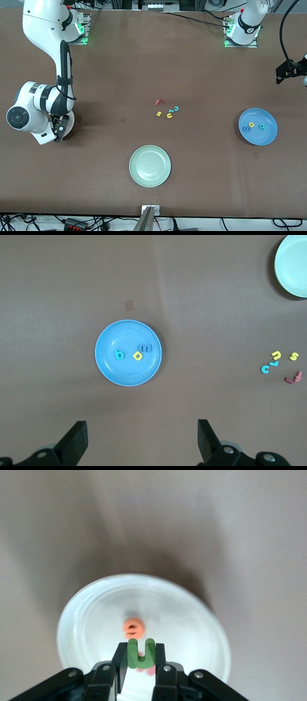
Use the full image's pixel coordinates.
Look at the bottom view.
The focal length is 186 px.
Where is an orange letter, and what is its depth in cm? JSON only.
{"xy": [133, 627], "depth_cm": 21.7}
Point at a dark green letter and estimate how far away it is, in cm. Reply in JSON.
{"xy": [141, 663], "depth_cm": 15.5}
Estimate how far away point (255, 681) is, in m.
0.223
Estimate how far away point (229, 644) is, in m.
0.214
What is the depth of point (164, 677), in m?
0.108
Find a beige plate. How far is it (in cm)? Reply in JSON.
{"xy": [91, 628], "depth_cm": 23.1}
